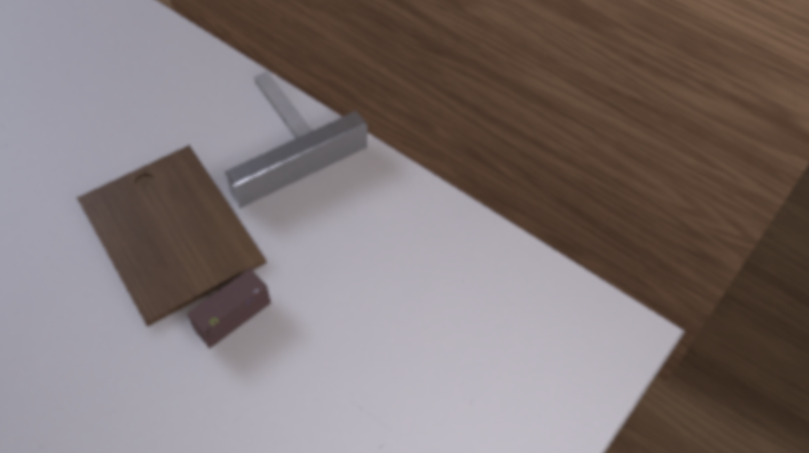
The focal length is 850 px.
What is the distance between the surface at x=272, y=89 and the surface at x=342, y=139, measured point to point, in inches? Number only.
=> 5
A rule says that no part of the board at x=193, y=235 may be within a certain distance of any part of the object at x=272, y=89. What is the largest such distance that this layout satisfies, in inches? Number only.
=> 4
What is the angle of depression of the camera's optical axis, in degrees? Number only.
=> 57
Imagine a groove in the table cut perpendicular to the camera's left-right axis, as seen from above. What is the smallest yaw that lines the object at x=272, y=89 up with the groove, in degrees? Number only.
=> 34
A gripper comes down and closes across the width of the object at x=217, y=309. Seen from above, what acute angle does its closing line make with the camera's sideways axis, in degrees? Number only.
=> 47
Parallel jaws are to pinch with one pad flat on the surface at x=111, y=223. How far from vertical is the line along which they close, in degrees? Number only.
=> 0
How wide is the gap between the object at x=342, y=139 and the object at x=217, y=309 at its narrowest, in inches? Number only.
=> 3
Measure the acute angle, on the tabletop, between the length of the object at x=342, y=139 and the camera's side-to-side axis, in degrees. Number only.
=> 32
